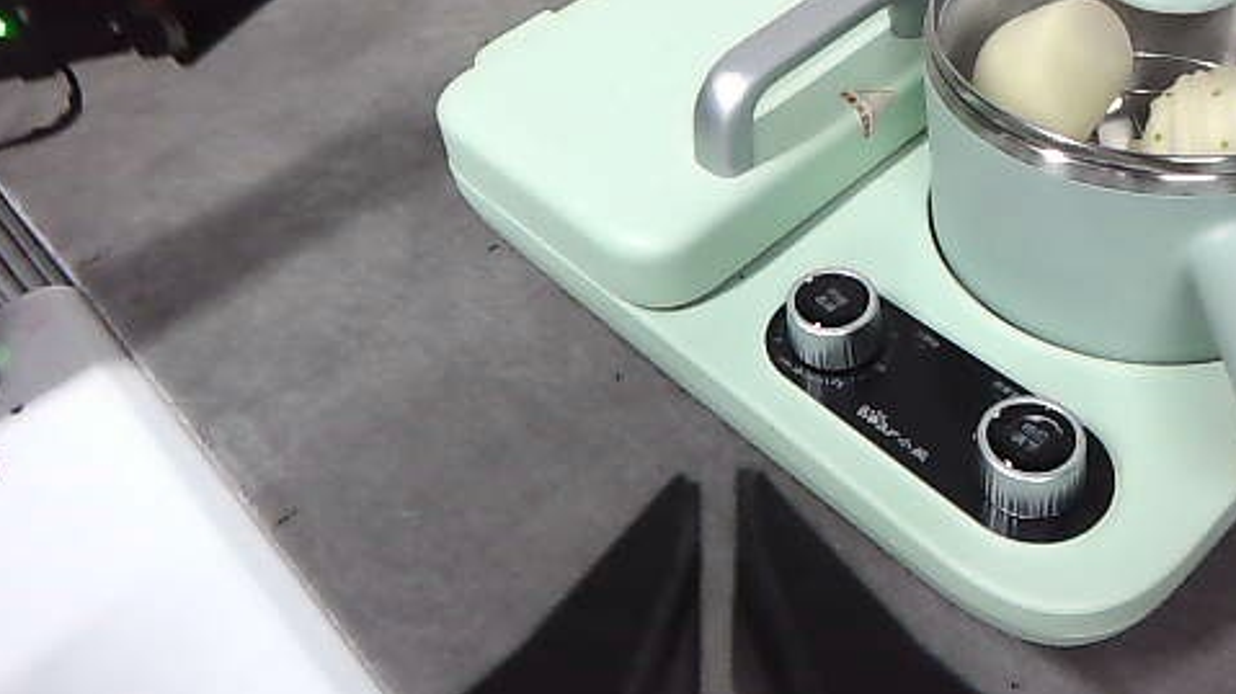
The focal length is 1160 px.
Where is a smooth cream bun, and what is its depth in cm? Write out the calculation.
Position in the image: (1054, 65)
Edges: (1000, 27), (1120, 93)
Apparent size = √((1120 − 1000)² + (93 − 27)²) = 137 px
Physical size ≈ 4.9 cm
Distance from the camera = focal length × physical size ÷ apparent size = 1160 × 4.9 ÷ 137 = 41.5 cm
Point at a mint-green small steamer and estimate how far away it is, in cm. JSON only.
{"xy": [1149, 241], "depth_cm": 35.5}
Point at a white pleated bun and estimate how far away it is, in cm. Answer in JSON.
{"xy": [1221, 112], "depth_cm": 38.0}
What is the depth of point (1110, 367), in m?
0.398
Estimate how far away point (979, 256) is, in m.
0.412
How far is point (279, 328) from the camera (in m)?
0.547
